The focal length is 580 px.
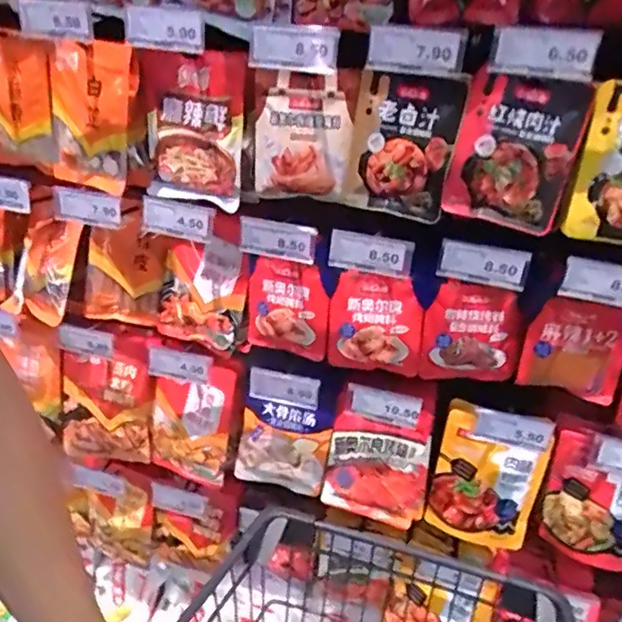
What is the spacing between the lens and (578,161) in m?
0.67

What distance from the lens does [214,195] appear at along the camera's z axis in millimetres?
830

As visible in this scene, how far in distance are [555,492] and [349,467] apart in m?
0.31

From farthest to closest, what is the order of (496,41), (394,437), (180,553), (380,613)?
1. (180,553)
2. (380,613)
3. (394,437)
4. (496,41)

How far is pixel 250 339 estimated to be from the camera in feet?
2.89

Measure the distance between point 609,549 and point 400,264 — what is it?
52.5 cm

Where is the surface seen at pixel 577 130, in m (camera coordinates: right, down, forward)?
(0.299, -0.203, 0.648)

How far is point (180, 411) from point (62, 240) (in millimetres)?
332

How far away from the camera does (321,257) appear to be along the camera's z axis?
783 millimetres

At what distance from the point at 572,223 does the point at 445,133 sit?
184 millimetres

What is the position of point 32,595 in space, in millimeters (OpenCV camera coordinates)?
(-189, 193, 392)

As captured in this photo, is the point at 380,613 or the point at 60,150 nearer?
the point at 60,150

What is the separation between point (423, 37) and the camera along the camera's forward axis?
2.062ft

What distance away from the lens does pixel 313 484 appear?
36.10 inches

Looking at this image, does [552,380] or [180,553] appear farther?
[180,553]

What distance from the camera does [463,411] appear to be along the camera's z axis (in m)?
0.83

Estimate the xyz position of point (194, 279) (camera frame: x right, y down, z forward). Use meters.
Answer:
(-0.182, -0.049, 0.899)

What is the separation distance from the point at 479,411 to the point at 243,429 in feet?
1.22

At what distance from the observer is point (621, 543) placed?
2.699ft

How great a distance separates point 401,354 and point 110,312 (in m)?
0.48

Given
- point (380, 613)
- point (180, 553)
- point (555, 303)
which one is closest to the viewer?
point (555, 303)

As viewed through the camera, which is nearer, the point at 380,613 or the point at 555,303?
the point at 555,303

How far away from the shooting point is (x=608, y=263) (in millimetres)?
676
